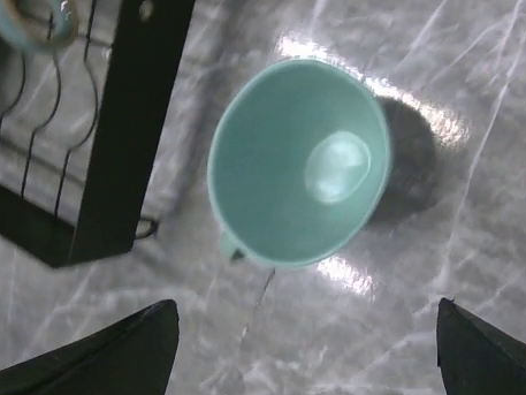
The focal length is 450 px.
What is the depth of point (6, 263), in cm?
39.4
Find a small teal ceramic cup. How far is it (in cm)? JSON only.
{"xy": [289, 166], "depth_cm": 24.8}
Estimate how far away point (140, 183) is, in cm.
28.0
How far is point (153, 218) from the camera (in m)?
0.318
